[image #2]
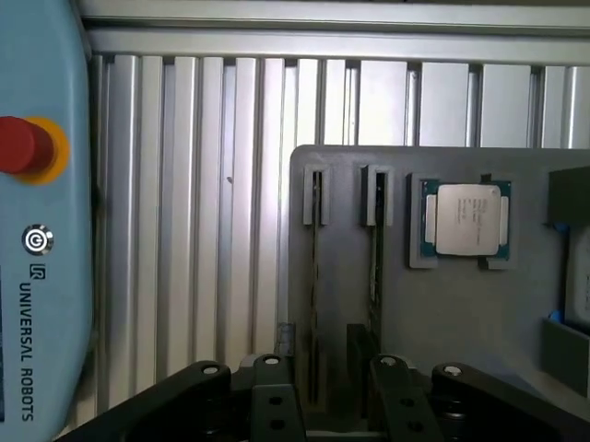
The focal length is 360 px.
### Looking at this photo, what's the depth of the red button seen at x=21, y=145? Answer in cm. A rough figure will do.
18 centimetres

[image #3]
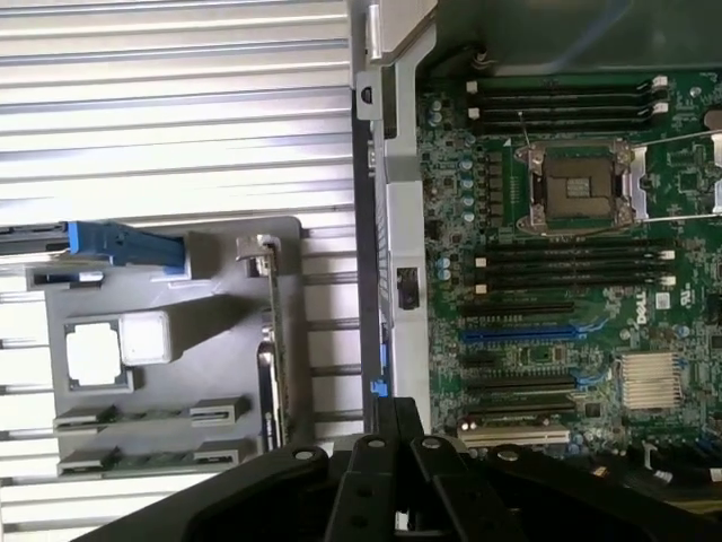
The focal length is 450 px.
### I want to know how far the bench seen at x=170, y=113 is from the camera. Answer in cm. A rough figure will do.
38 centimetres

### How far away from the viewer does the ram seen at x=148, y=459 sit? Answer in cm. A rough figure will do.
37 centimetres

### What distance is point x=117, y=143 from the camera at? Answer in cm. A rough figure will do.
38 centimetres

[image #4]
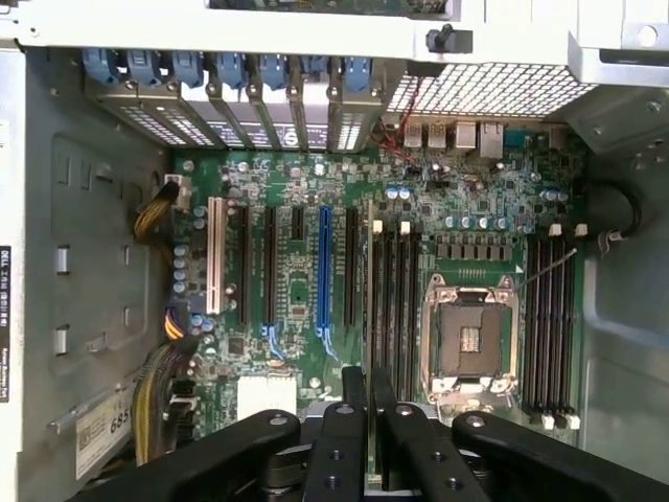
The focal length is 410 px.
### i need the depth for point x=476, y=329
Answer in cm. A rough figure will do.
32 centimetres

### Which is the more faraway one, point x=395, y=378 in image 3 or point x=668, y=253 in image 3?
point x=668, y=253 in image 3

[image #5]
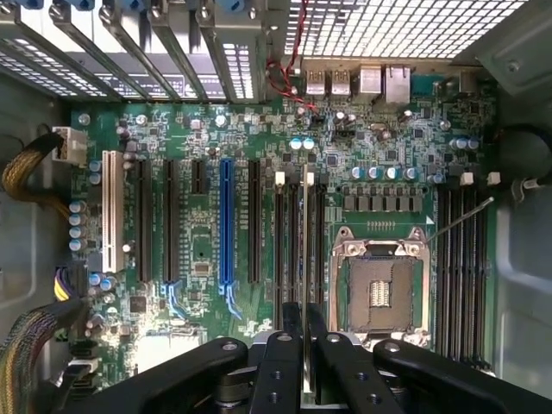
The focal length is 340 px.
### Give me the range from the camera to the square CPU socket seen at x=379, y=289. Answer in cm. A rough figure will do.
26 centimetres

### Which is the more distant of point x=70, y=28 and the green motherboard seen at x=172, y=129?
the green motherboard seen at x=172, y=129

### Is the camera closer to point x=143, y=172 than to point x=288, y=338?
no

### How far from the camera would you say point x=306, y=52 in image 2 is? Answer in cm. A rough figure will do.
24 centimetres

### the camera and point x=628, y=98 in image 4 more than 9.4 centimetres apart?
yes

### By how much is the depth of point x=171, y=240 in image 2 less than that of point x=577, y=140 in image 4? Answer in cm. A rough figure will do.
8 centimetres

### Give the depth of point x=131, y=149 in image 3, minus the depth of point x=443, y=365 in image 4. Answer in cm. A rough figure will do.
6 centimetres

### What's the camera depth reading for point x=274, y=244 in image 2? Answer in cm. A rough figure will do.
24 centimetres

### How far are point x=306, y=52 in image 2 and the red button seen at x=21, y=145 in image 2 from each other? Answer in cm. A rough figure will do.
17 centimetres

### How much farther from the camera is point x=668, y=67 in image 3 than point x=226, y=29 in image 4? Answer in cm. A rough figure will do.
18 centimetres

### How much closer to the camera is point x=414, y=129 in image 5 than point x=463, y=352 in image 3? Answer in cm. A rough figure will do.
10 centimetres

